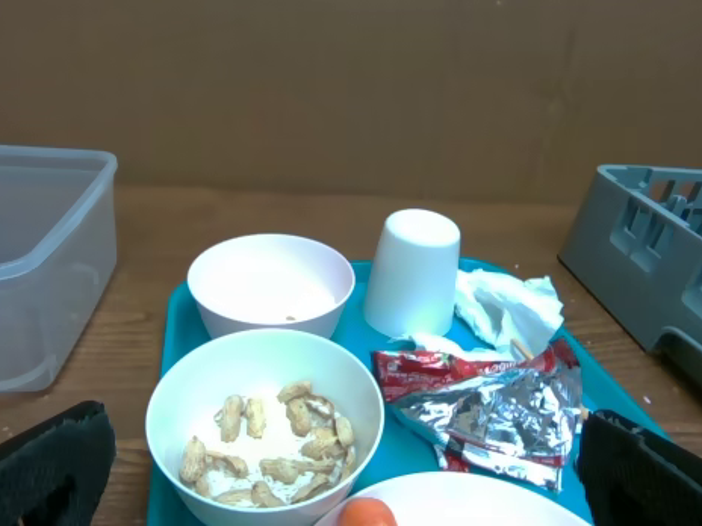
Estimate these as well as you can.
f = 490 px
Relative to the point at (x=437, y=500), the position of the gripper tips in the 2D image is higher.
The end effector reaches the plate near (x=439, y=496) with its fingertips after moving 4.7cm right, 14.4cm down and 9.6cm forward.
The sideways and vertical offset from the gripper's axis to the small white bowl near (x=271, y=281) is 6.2cm left and 12.4cm down.
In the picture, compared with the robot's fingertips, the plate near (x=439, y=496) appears lower.
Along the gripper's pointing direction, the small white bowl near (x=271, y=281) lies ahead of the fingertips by 28.0cm.
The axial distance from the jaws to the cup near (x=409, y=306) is 23.9cm.
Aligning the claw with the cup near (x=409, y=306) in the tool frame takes 4.5cm right and 12.1cm down.
